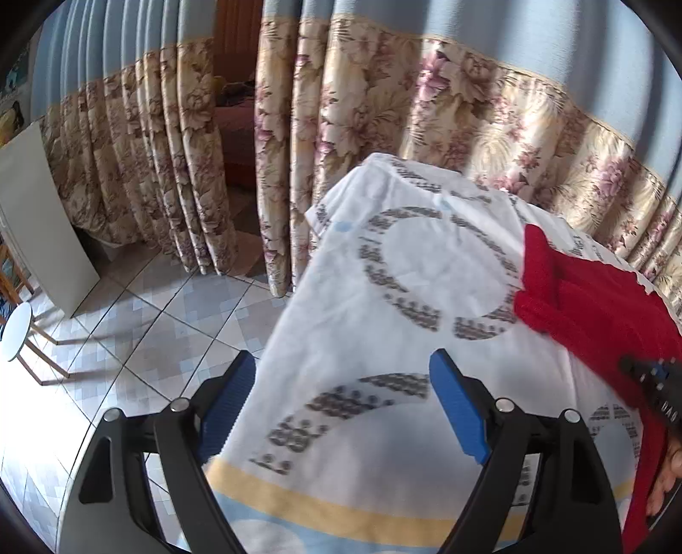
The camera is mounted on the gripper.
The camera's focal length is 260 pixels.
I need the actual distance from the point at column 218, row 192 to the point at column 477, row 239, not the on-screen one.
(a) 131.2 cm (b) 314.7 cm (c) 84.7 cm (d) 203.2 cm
(c) 84.7 cm
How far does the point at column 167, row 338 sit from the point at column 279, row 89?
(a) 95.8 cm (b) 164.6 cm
(a) 95.8 cm
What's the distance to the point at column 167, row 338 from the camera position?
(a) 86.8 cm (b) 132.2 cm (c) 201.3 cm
(a) 86.8 cm
